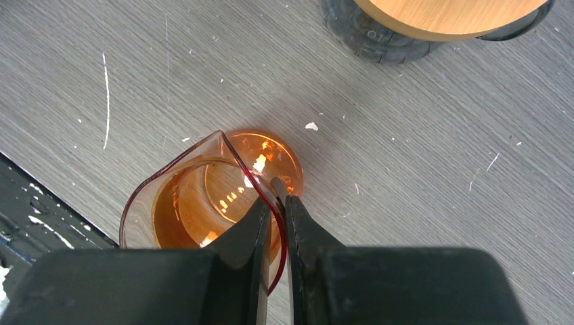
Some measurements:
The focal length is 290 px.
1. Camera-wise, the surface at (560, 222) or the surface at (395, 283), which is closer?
That's the surface at (395, 283).
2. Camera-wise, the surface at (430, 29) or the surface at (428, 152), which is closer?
That's the surface at (430, 29).
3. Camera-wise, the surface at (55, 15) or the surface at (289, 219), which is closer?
That's the surface at (289, 219).
